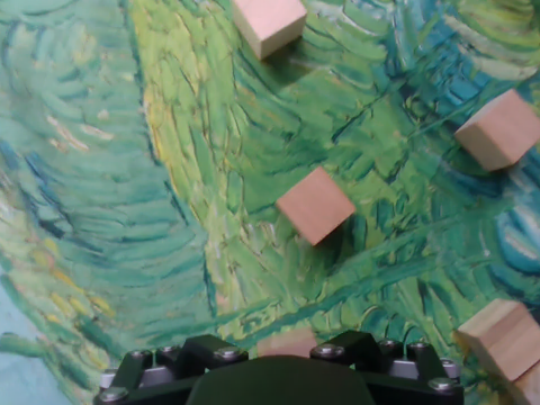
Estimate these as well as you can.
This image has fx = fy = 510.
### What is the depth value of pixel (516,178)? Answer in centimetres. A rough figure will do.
29 centimetres

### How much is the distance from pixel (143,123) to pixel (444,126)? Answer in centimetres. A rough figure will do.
17 centimetres

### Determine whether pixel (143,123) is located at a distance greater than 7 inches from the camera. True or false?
True

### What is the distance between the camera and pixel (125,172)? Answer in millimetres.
283 millimetres

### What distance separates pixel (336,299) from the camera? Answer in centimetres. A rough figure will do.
28 centimetres

